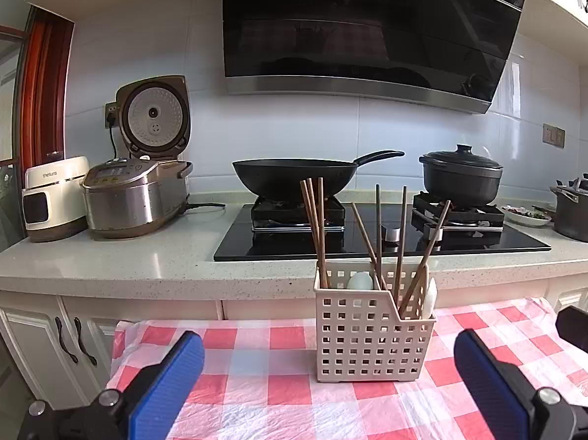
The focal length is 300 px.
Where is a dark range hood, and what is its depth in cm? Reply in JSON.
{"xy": [408, 13], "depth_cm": 65.5}
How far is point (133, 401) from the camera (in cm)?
6.6
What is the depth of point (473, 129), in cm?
104.2
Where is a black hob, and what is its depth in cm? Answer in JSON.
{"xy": [241, 243], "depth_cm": 60.2}
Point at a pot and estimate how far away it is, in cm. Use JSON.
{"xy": [460, 177], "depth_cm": 70.4}
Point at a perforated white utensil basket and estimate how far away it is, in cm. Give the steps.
Location: (364, 341)
Endpoints: (316, 321), (435, 320)
Size in pixels = √((435 − 316)² + (321 − 320)²) = 119 px
Actual size ≈ 14.2 cm
Distance = focal length × actual size / size in pixels = 300 × 14.2 / 119 = 35.8 cm
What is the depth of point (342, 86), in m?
0.842
